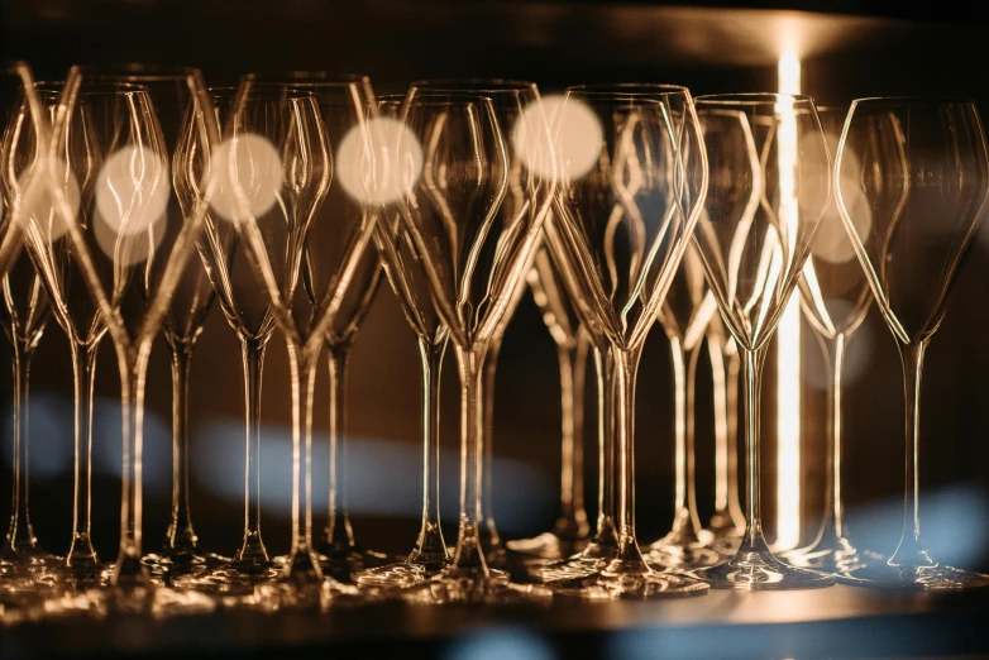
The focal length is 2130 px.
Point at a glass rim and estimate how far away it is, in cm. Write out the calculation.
Position in the image: (473, 85)
Endpoints: (409, 84), (538, 87)
Apparent span = sqrt((538 - 409)**2 + (87 - 84)**2) = 129 px
Actual span ~ 5.9 cm
Depth = focal length * actual span / apparent span = 2130 * 5.9 / 129 = 97.4 cm
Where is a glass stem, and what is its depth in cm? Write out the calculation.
Position in the image: (132, 465)
Endpoints: (129, 584), (137, 347)
Apparent span = sqrt((137 - 129)**2 + (584 - 347)**2) = 237 px
Actual span ~ 10.2 cm
Depth = focal length * actual span / apparent span = 2130 * 10.2 / 237 = 91.7 cm
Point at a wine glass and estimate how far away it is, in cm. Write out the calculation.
Position in the image: (127, 253)
Endpoints: (123, 82), (138, 606)
Apparent span = sqrt((138 - 123)**2 + (606 - 82)**2) = 524 px
Actual span ~ 23.4 cm
Depth = focal length * actual span / apparent span = 2130 * 23.4 / 524 = 95.1 cm
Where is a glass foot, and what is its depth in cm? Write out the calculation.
Position in the image: (474, 592)
Endpoints: (399, 592), (552, 592)
Apparent span = 552 - 399 = 153 px
Actual span ~ 6.8 cm
Depth = focal length * actual span / apparent span = 2130 * 6.8 / 153 = 94.7 cm
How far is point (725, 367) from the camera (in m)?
1.31
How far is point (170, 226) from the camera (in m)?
0.95
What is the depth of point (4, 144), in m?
1.01
